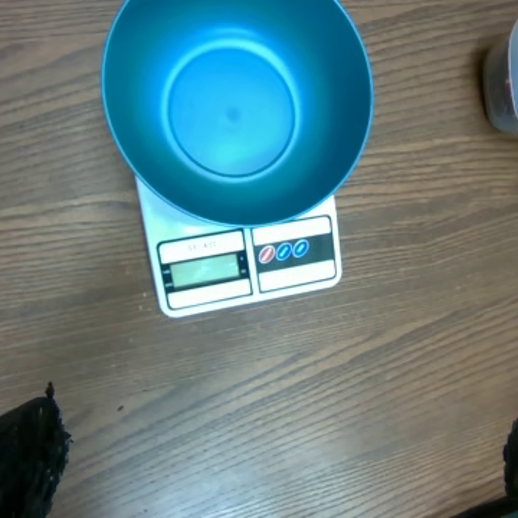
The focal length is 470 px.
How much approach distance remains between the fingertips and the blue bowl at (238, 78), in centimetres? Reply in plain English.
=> Moving straight along its axis, the tool tip reaches the level of the blue bowl at (238, 78) after 29.9 cm.
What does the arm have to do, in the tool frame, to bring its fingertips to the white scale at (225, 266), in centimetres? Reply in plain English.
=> Using the gripper's own axes, the move from the fingertips to the white scale at (225, 266) is 5.6 cm to the left, 9.7 cm down and 26.2 cm forward.
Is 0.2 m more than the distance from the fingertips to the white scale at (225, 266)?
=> no
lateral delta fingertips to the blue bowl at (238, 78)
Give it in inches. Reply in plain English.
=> Lining my fingers up with the blue bowl at (238, 78) takes a sideways move of 1.7 in to the left.
